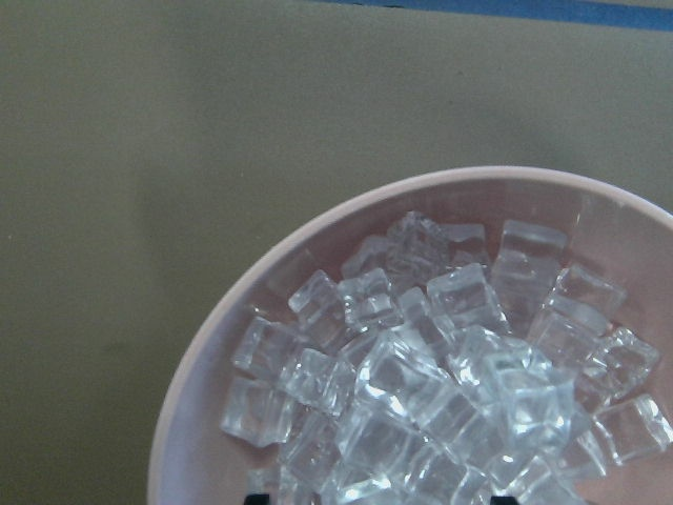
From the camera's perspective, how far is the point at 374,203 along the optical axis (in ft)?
0.442

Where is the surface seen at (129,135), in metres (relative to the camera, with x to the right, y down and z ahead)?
(-0.096, -0.053, 0.224)

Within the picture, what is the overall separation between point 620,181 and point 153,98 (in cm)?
22.5

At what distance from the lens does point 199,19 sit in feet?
0.720

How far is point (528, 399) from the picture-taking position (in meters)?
0.146

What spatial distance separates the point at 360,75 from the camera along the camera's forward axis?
8.85 inches

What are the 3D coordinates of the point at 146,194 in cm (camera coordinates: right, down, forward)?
(-8.9, -2.7, 22.7)

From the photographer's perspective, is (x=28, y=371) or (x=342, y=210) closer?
(x=342, y=210)

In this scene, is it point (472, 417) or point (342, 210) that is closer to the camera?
point (342, 210)

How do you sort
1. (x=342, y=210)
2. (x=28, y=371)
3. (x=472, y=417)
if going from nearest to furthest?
1. (x=342, y=210)
2. (x=472, y=417)
3. (x=28, y=371)

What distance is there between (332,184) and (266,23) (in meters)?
0.078

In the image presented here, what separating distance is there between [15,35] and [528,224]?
236 millimetres

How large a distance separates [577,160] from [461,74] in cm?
7.0

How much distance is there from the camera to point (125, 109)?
22.3 cm

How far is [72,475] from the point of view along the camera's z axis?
241 mm

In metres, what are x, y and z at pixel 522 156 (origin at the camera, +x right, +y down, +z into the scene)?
(0.088, -0.045, 0.232)

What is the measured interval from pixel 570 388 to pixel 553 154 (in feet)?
0.416

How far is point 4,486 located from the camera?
0.789 ft

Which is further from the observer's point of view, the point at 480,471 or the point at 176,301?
the point at 176,301

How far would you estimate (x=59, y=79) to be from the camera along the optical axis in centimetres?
22.0

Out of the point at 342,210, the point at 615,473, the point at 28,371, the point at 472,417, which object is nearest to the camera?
the point at 342,210

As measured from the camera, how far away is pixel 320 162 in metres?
0.229

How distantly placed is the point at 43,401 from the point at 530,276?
0.762 ft
